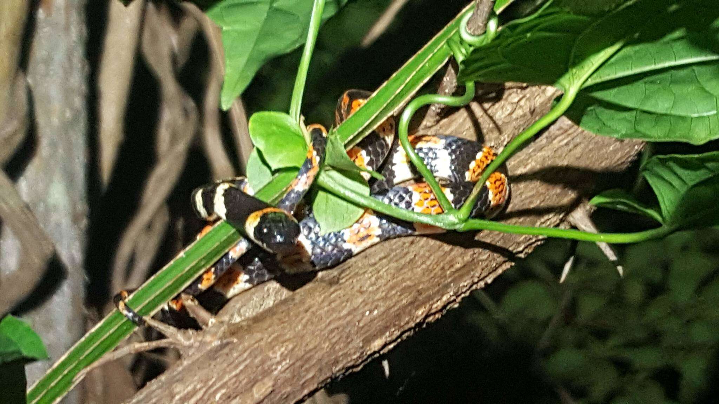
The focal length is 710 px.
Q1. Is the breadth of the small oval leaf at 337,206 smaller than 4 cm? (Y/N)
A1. Y

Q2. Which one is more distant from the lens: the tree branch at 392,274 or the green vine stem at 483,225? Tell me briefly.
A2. The tree branch, I'd say.

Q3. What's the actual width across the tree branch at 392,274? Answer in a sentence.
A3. I'd say 4.1 cm.

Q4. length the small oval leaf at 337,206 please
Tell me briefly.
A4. 2.8 cm.

